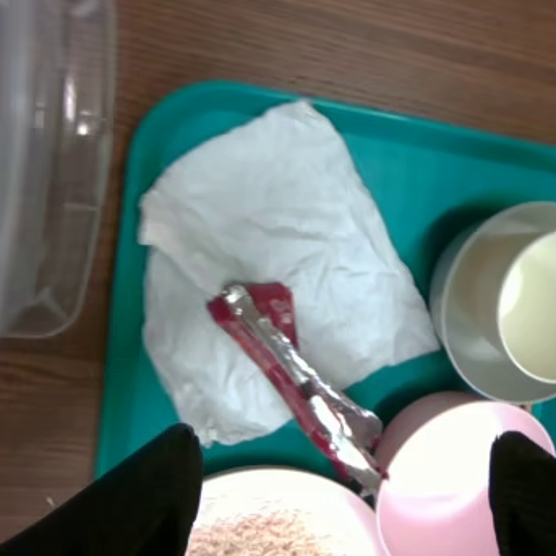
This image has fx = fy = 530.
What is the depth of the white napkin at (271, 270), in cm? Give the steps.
True span ≈ 15.0 cm
Edge pixels: (144, 334), (380, 216)
Apparent span = √((380 - 144)² + (334 - 216)²) = 264 px
Distance = focal length × true span / apparent span = 530 × 15.0 / 264 = 30.1 cm
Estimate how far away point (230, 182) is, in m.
0.284
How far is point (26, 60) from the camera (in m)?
0.245
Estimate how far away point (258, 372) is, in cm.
29.9
